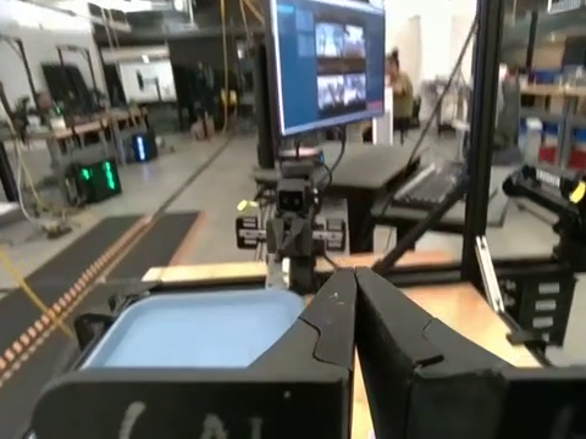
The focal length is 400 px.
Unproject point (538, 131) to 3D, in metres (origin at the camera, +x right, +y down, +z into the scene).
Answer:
(2.707, -0.975, 4.168)

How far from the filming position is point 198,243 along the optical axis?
3.20 metres

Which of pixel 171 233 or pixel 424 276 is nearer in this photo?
pixel 424 276

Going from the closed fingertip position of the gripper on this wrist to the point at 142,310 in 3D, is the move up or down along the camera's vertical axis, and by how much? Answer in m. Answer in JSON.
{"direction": "down", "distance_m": 0.162}

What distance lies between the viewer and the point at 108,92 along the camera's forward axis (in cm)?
548.1

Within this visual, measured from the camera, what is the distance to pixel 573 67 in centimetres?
432.9

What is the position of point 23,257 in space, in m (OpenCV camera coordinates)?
(-2.127, 0.305, 3.247)

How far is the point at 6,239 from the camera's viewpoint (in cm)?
361.0

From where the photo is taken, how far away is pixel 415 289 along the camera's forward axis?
82.6 cm

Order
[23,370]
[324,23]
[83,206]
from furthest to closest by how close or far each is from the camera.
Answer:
[83,206] > [23,370] > [324,23]

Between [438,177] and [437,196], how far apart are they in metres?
0.20

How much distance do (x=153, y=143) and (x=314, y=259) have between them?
17.996ft

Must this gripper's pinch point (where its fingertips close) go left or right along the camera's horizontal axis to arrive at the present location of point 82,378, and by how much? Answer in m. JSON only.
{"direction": "left", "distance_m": 0.036}

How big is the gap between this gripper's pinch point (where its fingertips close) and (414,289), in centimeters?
76.9

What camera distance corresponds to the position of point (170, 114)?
233.33 inches

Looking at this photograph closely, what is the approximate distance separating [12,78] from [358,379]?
5.29 metres

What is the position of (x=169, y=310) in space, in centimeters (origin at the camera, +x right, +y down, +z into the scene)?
(-25.0, 18.5, 81.8)

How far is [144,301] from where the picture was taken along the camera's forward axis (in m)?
0.82

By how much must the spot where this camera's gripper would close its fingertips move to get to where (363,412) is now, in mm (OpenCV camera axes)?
(80, 248, 430)

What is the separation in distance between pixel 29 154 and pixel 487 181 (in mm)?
4701

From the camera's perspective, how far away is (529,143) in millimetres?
4207

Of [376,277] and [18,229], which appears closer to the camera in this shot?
[376,277]

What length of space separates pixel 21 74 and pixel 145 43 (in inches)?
65.91

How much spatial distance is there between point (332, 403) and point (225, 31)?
20.802 ft

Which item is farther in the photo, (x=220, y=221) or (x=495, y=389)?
(x=220, y=221)

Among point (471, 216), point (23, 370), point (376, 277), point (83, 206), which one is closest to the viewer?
point (376, 277)

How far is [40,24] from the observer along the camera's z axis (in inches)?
190.23
